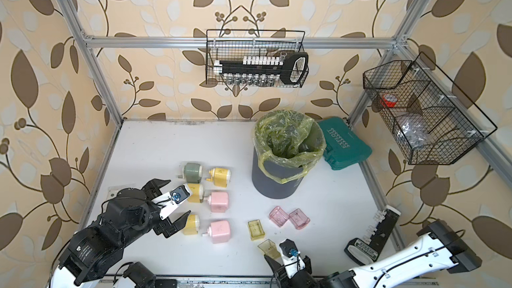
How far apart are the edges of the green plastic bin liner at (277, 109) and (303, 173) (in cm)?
23.9
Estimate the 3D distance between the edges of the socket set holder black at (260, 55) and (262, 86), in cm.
11.3
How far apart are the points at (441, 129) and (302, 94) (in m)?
0.534
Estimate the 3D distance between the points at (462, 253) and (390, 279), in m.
0.132
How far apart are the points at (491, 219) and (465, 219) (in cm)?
7.1
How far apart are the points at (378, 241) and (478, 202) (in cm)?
30.2
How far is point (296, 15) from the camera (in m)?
0.873
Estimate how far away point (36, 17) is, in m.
0.734
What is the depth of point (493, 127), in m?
0.586
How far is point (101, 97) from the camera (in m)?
1.120
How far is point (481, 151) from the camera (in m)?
0.613
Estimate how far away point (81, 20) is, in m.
0.887
